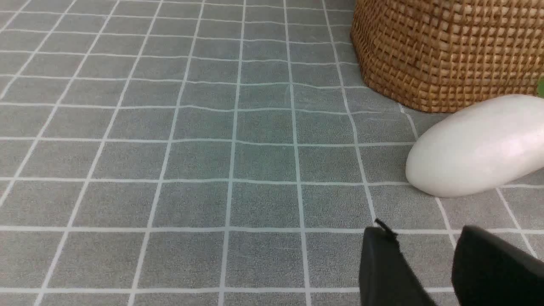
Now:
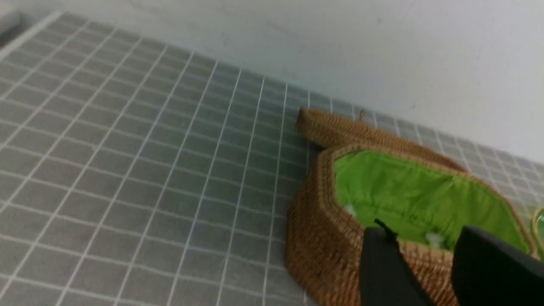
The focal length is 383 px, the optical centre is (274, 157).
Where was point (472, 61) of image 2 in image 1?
out of view
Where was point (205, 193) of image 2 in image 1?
[244, 37]
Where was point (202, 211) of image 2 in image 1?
[246, 53]
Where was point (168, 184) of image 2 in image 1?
[200, 33]
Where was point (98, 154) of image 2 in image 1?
[110, 22]
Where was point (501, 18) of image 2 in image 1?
out of view
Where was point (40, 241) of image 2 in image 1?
[62, 101]
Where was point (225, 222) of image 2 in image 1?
[278, 58]
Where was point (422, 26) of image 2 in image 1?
out of view
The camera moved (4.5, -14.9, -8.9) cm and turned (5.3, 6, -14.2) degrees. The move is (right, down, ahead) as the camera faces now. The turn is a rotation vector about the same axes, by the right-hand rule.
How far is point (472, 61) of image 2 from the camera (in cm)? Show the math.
In image 1: out of view, so can't triangulate
Estimated depth ≈ 72.4 cm
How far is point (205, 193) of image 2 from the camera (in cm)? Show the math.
In image 1: (244, 37)
Lens distortion: small
Corrected for the turn = (244, 37) rotated by (-5.3, -6, 14.2) degrees = (231, 65)
Shift in y = 65 - 193 = -128 px
Pixels from centre = 65 - 157 = -92 px
Depth = (focal length × move down - pixels from centre × move ahead) / shift = (383 × (-14.9) - (-92) × (-8.9)) / (-128) = (-5706.7 - 818.8) / (-128) = -6525.5 / (-128) = 51.0 cm
